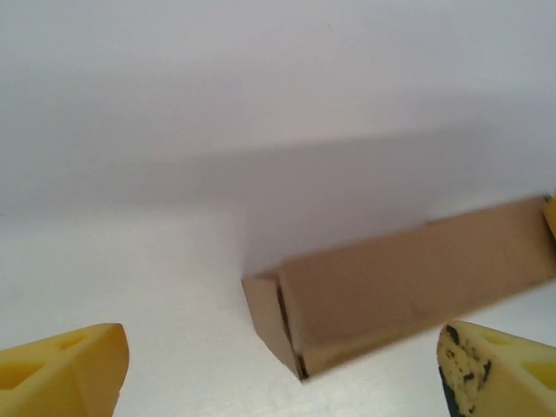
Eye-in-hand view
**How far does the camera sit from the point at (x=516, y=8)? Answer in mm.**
329 millimetres.

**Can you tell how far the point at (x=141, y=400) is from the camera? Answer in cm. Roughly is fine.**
21 centimetres.

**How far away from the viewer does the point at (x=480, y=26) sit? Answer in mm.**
315 millimetres.

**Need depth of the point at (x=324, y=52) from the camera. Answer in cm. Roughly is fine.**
27 centimetres.

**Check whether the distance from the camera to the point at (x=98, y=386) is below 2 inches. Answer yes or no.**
No.

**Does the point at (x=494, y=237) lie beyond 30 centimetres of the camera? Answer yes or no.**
No.

